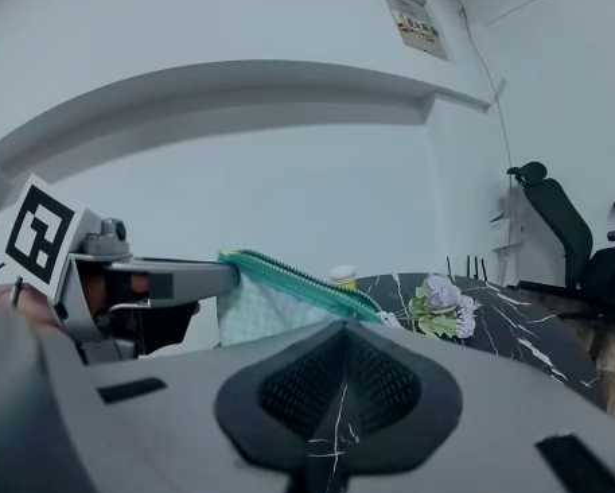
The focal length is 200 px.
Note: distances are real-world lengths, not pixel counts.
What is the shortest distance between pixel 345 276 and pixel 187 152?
0.610m

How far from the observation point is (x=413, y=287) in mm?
547

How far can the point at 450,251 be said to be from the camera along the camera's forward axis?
93.7cm

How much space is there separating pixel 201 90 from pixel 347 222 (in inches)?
27.59

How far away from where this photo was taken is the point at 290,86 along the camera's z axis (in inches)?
24.99

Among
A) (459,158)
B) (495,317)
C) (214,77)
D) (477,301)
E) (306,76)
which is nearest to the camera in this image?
(495,317)

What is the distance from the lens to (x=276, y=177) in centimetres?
67.0

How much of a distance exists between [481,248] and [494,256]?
21.9cm

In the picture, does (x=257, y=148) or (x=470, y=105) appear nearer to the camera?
(x=257, y=148)

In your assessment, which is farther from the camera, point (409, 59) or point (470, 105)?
point (470, 105)

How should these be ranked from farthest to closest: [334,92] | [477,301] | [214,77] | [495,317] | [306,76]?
[334,92]
[306,76]
[214,77]
[477,301]
[495,317]

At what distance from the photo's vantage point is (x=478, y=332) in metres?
0.292

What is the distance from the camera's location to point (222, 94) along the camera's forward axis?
1.899 ft

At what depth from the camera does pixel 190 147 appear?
0.577 metres

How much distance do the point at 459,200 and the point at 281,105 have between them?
3.112 ft

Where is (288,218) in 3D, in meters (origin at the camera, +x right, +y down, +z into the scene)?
(-0.065, -0.093, 0.696)

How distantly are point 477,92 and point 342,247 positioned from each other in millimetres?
1310

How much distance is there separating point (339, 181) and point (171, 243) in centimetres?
60.7

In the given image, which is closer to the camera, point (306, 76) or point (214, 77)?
point (214, 77)

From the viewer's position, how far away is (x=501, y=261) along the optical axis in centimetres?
103.6

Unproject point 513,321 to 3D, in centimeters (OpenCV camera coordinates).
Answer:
(38.5, 16.1, 26.4)

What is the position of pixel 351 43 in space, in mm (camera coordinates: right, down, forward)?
(127, -736, 523)

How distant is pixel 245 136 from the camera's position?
62.4cm
